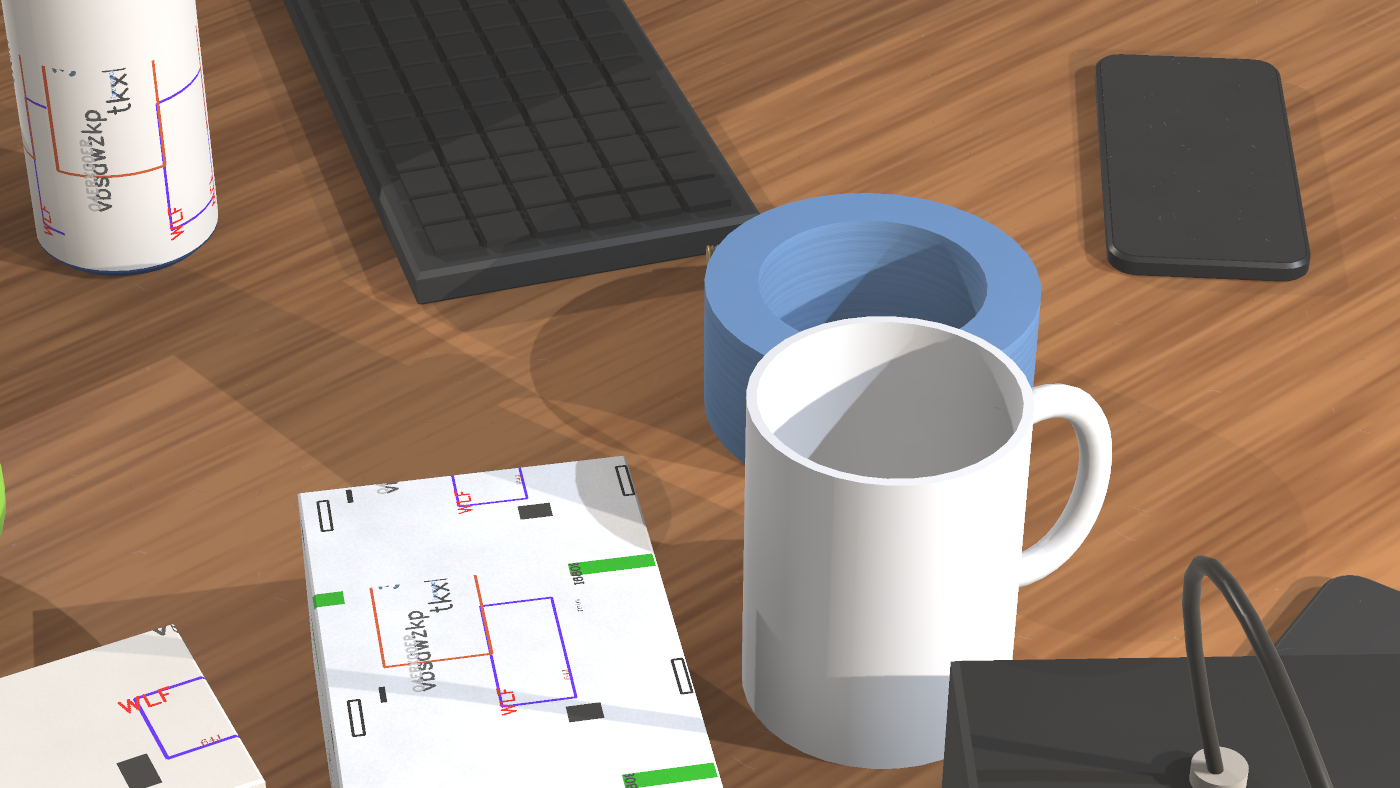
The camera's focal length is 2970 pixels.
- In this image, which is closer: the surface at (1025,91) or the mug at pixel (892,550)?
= mug at pixel (892,550)
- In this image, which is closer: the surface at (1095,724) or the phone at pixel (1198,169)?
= surface at (1095,724)
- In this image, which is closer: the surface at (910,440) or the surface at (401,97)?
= surface at (910,440)
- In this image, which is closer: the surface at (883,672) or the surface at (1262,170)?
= surface at (883,672)
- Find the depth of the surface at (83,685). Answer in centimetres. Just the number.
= 78.0
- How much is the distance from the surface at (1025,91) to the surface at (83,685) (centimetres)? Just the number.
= 53.3
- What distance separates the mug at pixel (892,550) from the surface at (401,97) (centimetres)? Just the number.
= 39.8
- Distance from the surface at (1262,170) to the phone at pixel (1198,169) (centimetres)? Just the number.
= 2.4
